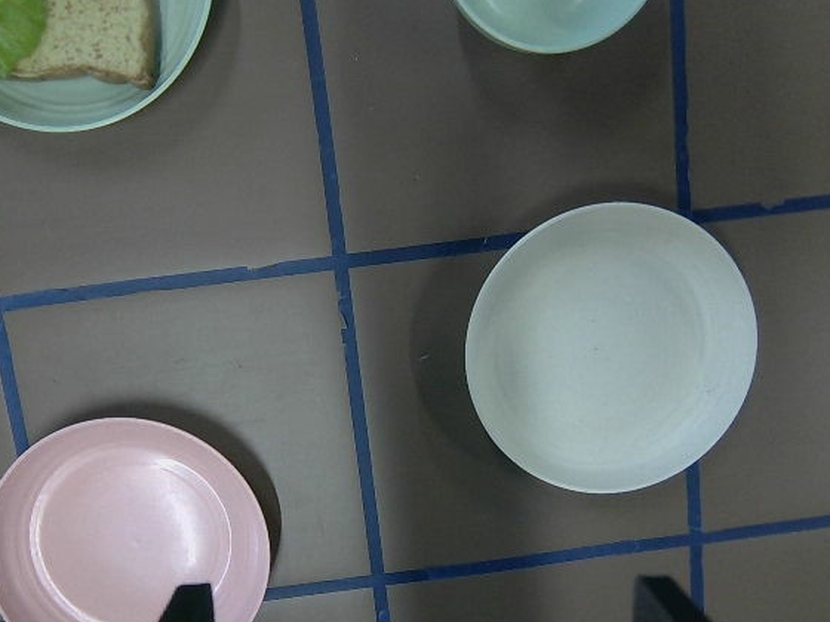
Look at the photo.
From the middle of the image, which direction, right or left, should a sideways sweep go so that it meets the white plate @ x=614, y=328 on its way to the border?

right

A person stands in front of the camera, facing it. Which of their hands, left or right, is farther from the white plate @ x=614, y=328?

right

